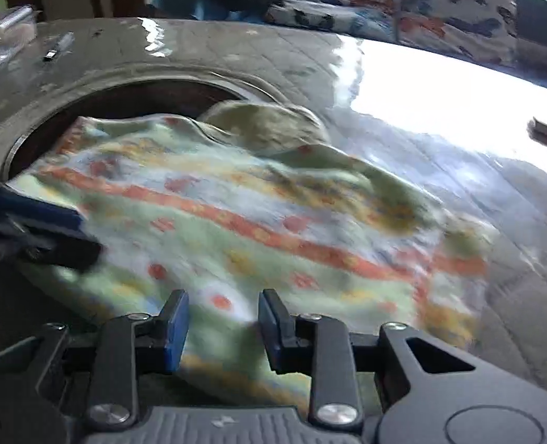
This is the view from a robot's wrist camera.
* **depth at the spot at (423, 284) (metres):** 0.184
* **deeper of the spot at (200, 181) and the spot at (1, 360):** spot at (200, 181)
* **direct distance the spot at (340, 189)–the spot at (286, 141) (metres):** 0.066
